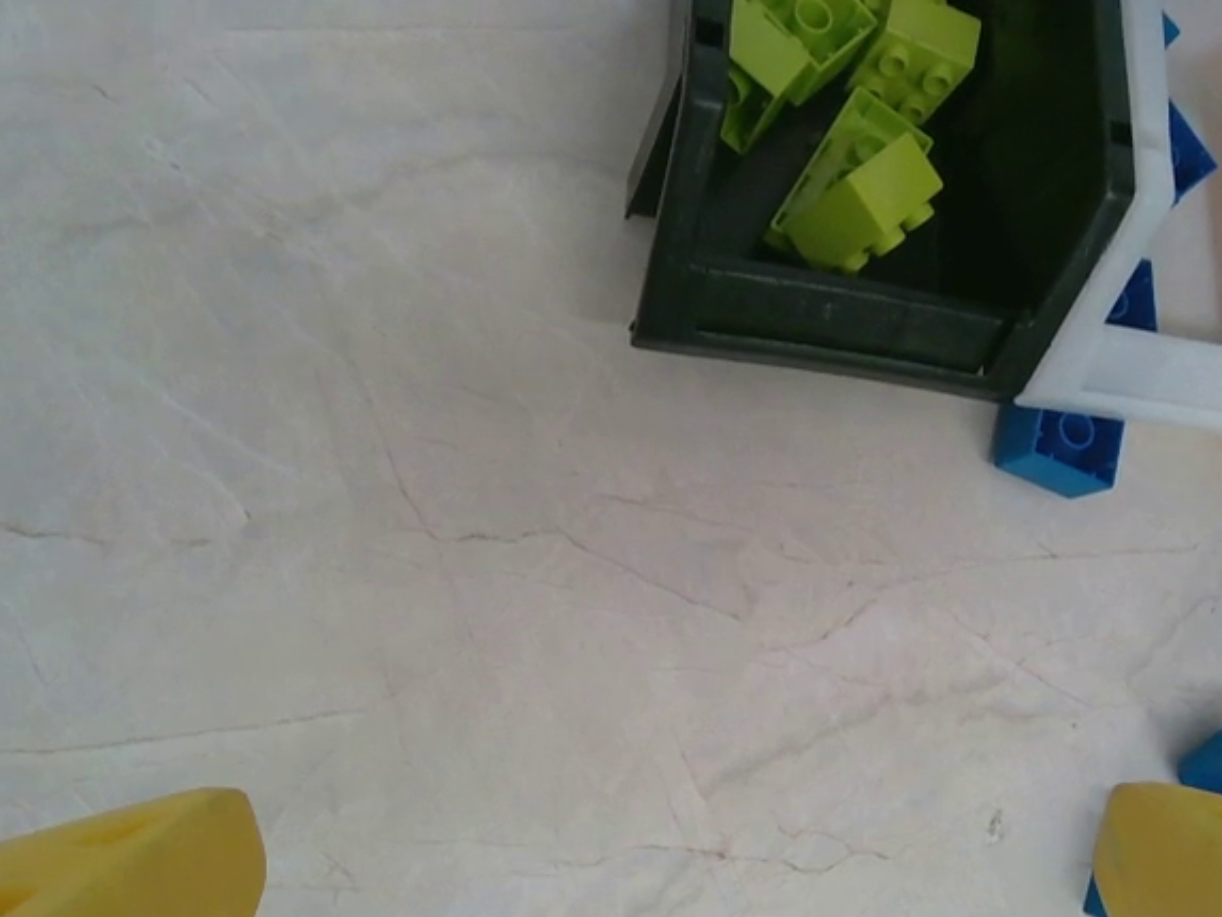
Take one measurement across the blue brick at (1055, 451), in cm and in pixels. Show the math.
True span ≈ 2.5 cm
Edge pixels: (1050, 488), (1062, 412)
Apparent span = sqrt((1062 - 1050)^2 + (488 - 412)^2) = 77 px
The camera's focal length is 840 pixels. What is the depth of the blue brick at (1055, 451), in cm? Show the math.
Depth = focal length * true span / apparent span = 840 * 2.5 / 77 = 27.3 cm
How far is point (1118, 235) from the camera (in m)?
0.221
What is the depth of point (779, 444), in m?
0.263
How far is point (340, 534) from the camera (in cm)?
22.6
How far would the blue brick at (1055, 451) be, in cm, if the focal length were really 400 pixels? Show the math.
Depth = focal length * true span / apparent span = 400 * 2.5 / 77 = 13.0 cm
